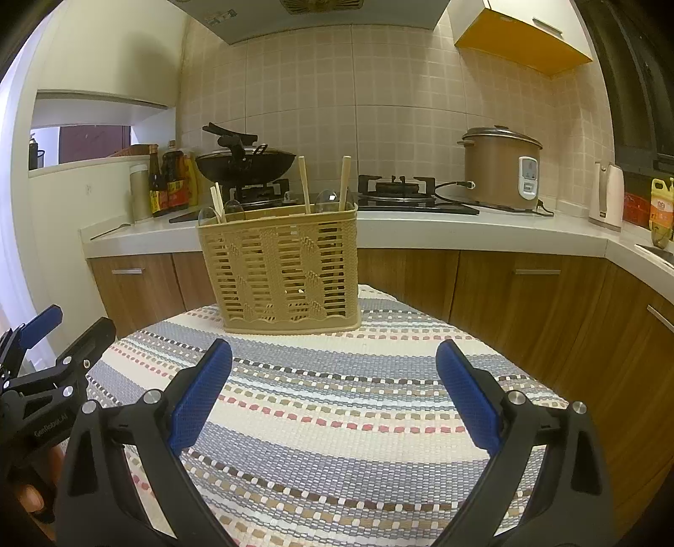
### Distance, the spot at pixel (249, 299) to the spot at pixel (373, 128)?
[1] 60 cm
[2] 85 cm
[2] 85 cm

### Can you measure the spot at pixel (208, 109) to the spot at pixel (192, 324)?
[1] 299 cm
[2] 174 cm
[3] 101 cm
[3] 101 cm

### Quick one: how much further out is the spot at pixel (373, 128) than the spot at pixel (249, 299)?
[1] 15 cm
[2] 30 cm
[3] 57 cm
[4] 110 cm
[3] 57 cm

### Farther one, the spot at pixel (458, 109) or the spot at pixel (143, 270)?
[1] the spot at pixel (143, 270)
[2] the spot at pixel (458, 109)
[2] the spot at pixel (458, 109)

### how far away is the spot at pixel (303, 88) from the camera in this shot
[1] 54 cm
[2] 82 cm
[2] 82 cm

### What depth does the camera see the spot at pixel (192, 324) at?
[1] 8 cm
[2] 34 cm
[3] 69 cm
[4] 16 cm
[2] 34 cm

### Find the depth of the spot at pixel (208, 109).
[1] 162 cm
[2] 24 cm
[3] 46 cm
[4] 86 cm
[4] 86 cm

